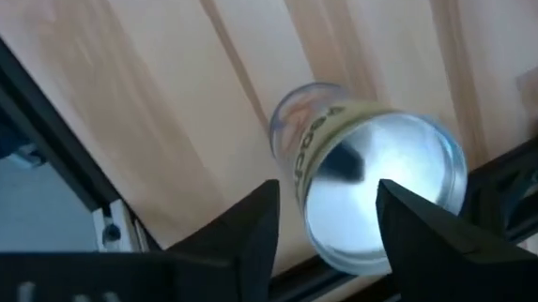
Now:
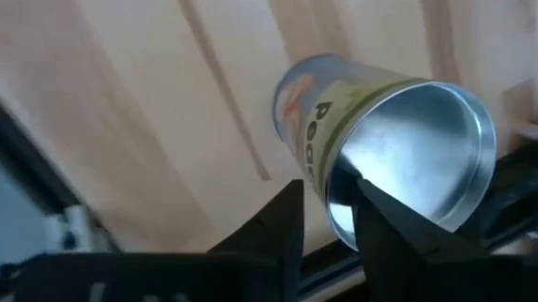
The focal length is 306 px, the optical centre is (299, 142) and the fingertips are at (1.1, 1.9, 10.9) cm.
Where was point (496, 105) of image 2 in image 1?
[509, 92]
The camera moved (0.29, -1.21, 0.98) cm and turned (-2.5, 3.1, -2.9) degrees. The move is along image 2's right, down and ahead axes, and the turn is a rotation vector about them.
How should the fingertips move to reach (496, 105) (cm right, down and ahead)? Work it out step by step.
Same point in image 1: (509, 92)
Lens distortion: small
Without the rotation = (509, 92) rotated by (2.5, -3.1, 2.9) degrees = (489, 90)
Parallax in y = 90 − 105 = -15 px
Pixels from centre = 90 − 142 = -52 px
Depth = (focal length × move down − pixels from centre × move ahead) / parallax = (306 × (-1.21) − (-52) × 0.98) / (-15) = (-370.26 − (-50.96)) / (-15) = -319.3 / (-15) = 21.3 cm
Right of the camera ≈ 13.9 cm
Down from the camera ≈ -2.6 cm
Offset = (right, down, depth) − fingertips = (13.9, -2.6, 21.3) − (1.1, 1.9, 10.9) = (12.8, -4.5, 10.4) cm
Between the fingers? no
